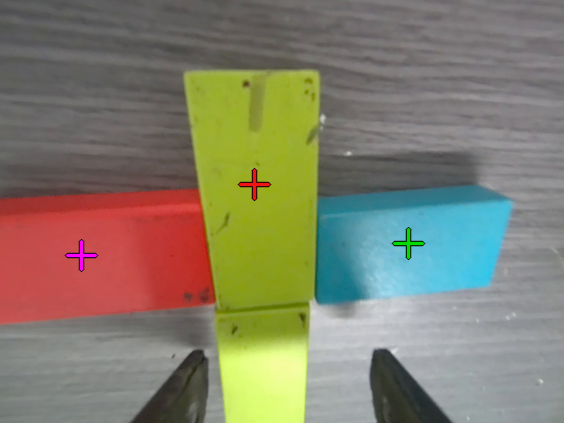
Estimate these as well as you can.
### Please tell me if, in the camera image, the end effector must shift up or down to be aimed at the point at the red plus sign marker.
up

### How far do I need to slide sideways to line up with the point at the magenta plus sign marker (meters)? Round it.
0.05 meters left

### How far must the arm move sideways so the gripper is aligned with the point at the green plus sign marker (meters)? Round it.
0.04 meters right

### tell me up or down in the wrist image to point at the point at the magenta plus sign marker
up

